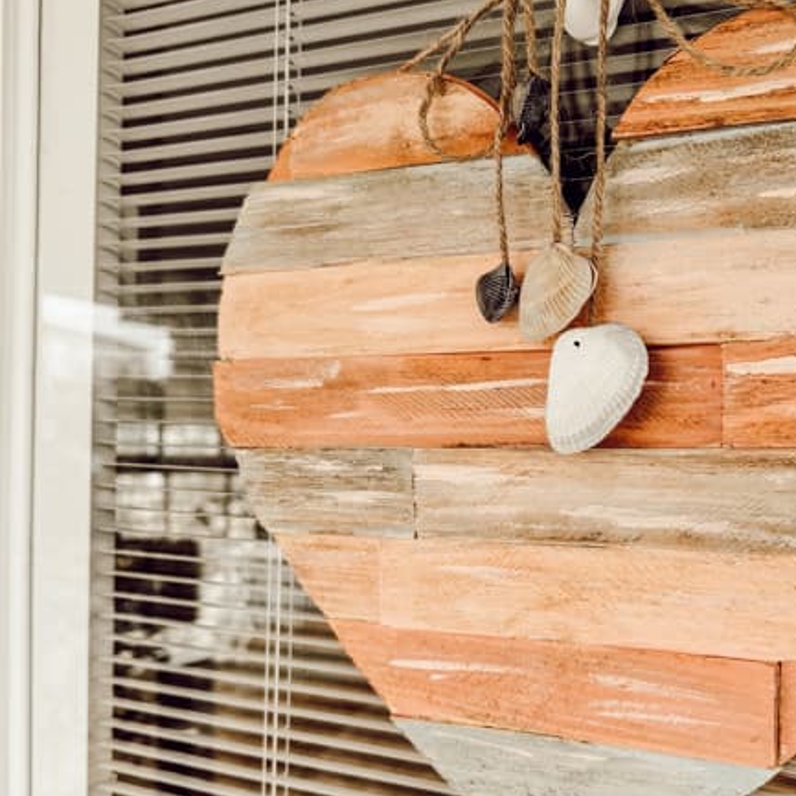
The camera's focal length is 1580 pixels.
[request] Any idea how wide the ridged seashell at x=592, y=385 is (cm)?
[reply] approximately 3.6 centimeters
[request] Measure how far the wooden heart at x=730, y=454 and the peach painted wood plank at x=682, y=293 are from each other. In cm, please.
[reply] approximately 6.8 centimeters
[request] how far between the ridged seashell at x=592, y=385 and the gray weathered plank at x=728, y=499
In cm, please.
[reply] approximately 7.1 centimeters
